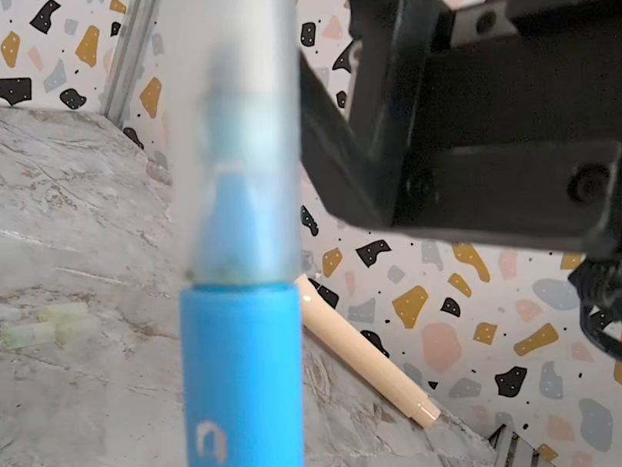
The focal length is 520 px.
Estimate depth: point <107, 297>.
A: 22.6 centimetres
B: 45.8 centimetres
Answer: B
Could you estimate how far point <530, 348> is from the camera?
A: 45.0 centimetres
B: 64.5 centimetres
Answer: B
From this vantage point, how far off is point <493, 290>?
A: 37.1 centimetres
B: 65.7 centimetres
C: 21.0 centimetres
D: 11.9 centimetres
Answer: B
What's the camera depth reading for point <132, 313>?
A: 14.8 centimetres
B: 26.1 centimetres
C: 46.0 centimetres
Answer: C
